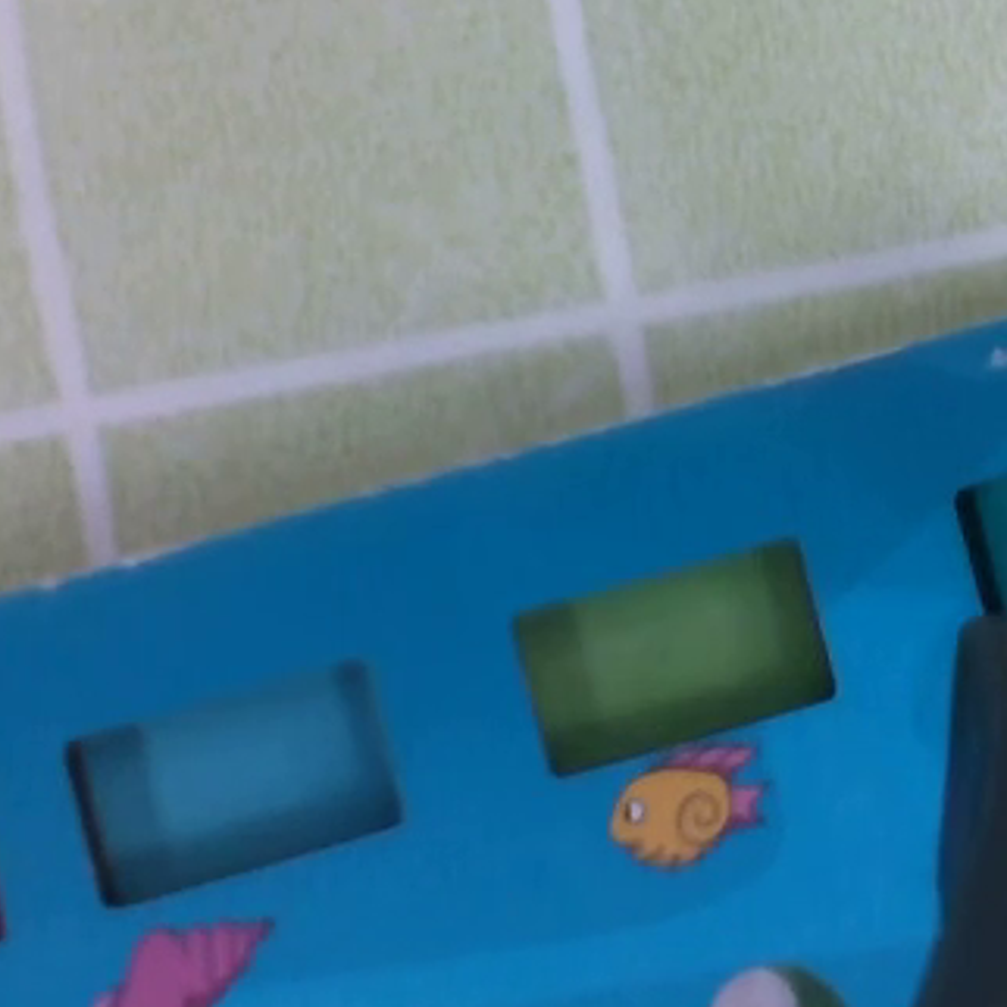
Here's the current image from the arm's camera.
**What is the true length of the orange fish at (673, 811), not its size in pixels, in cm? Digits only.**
1.1

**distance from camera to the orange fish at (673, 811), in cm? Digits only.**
16.1

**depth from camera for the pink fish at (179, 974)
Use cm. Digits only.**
15.9

